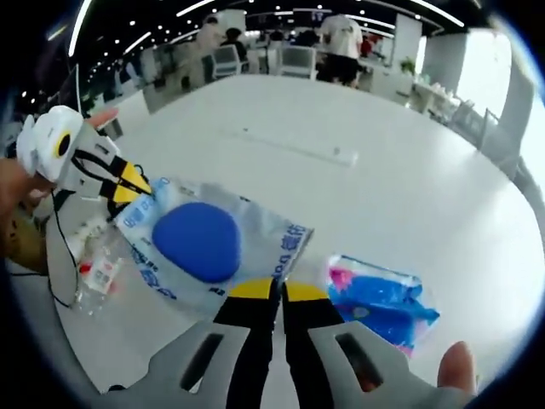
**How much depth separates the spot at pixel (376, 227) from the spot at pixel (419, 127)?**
Relative to the spot at pixel (376, 227), the spot at pixel (419, 127) is further back by 22.6 centimetres.

